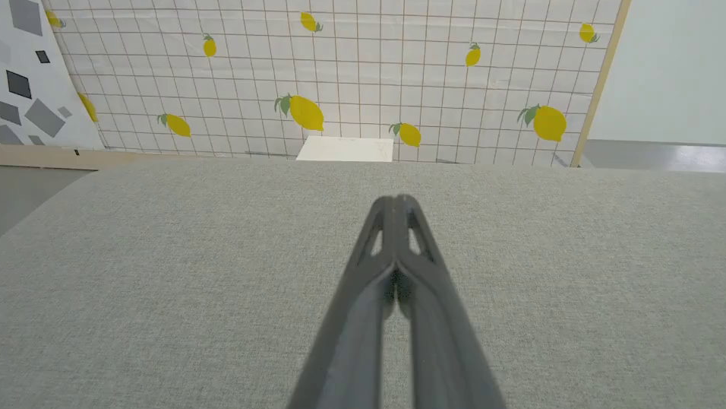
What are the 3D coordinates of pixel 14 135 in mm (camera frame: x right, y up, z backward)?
(-986, 194, -1056)

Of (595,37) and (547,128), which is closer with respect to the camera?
(595,37)

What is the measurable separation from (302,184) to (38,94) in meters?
1.009

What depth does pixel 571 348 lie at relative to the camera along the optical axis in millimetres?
220

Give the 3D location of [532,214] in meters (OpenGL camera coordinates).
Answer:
(0.152, -0.009, -0.331)

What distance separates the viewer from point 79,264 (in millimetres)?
300

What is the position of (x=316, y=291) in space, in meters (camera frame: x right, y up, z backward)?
(-0.033, -0.060, -0.266)

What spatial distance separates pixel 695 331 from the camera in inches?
8.83

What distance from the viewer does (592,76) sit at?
0.796 m

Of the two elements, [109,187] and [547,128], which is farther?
[547,128]

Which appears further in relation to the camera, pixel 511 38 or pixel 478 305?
pixel 511 38

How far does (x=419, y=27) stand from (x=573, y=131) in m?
0.452

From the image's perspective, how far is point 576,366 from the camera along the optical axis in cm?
21.1

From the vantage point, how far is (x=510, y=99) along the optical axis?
2.795 feet

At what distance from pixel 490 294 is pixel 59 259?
1.100 ft

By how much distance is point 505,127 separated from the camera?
0.894 metres

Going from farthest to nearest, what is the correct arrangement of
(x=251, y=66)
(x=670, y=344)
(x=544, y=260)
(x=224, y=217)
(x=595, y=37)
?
(x=251, y=66) > (x=595, y=37) > (x=224, y=217) > (x=544, y=260) > (x=670, y=344)

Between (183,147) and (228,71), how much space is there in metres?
0.271

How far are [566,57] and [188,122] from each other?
0.926 metres

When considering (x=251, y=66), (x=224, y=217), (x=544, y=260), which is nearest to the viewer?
(x=544, y=260)

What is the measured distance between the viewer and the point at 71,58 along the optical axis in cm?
89.9

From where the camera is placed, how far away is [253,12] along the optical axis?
31.34 inches

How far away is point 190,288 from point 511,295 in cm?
22.4
